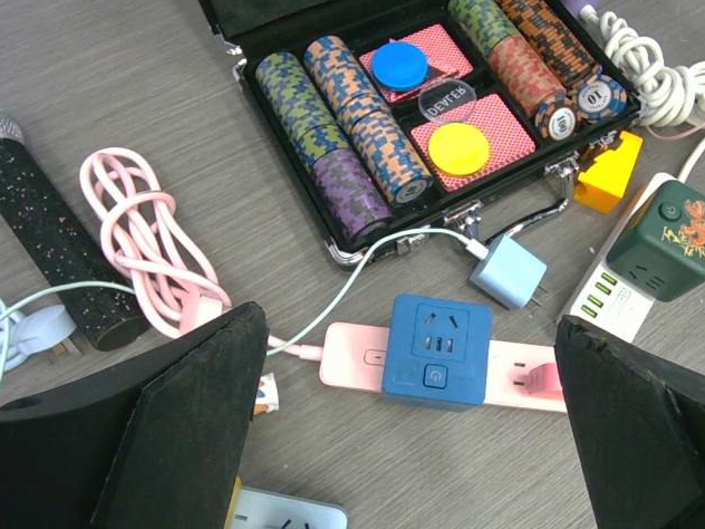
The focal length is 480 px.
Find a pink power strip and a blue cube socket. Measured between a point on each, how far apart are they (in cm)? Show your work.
Pink power strip: pixel (524, 386), depth ≈ 33.0 cm
Blue cube socket: pixel (440, 333), depth ≈ 28.1 cm
Offset in the image plane ≈ 7.4 cm
Depth offset = 33.0 - 28.1 = 4.9 cm
Distance = sqrt(offset in the image plane^2 + depth offset^2) = sqrt(7.4^2 + 4.9^2) = 8.9 cm
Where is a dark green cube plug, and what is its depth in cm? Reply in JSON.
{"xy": [676, 238], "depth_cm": 30.7}
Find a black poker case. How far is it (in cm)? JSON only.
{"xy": [266, 23], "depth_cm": 41.0}
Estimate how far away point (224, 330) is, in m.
0.117
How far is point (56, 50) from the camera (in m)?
0.439
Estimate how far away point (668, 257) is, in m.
0.305
